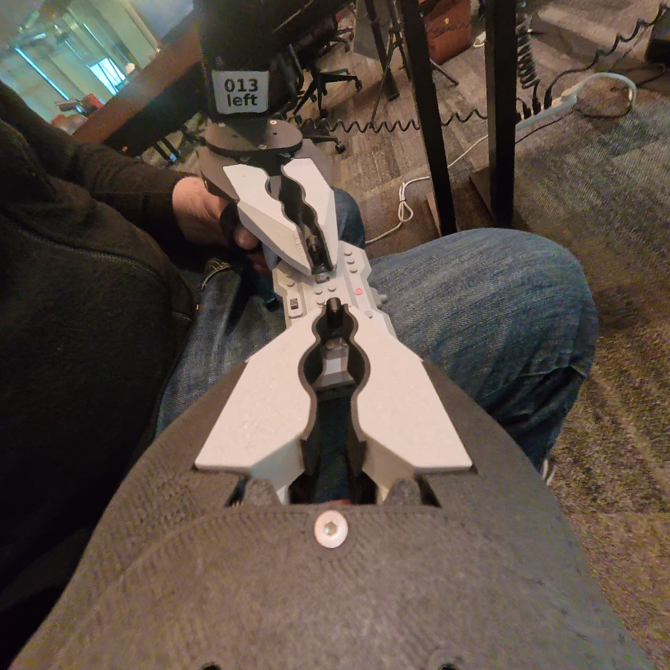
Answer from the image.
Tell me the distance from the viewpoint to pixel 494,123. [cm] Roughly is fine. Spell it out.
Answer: seventy-nine centimetres
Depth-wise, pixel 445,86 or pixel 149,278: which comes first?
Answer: pixel 149,278
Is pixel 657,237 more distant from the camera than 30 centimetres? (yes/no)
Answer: yes
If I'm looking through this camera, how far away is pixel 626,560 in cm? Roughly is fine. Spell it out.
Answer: fifty-one centimetres
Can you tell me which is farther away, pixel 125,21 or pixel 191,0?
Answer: pixel 125,21
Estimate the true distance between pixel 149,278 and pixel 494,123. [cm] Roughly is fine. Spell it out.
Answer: ninety-nine centimetres
